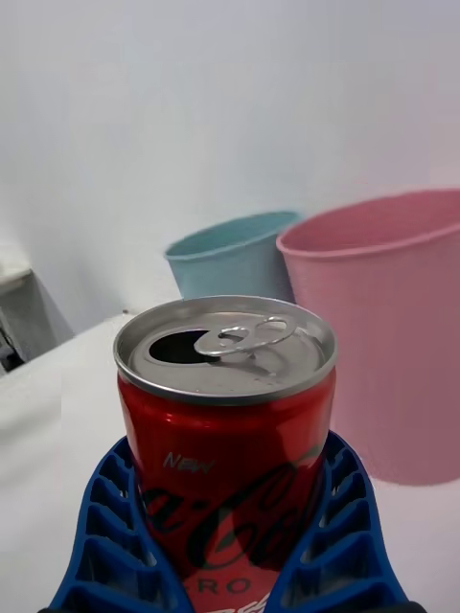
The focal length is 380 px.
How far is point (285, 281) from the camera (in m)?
0.376
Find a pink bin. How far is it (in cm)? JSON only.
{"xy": [392, 288], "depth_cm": 24.6}
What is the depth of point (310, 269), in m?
0.276
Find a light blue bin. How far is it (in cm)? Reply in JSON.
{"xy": [244, 256], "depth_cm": 35.6}
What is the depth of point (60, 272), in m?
1.261
